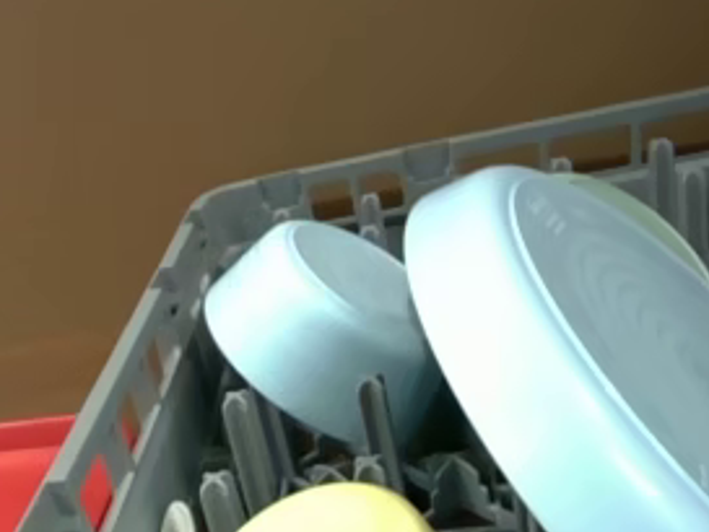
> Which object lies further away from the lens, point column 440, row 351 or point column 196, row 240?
Point column 196, row 240.
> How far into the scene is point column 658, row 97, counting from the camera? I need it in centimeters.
55.6 centimetres.
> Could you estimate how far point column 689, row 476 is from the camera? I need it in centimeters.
17.5 centimetres.
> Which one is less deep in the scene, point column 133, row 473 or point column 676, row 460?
Point column 676, row 460.
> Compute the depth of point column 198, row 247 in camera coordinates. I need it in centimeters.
51.6 centimetres.
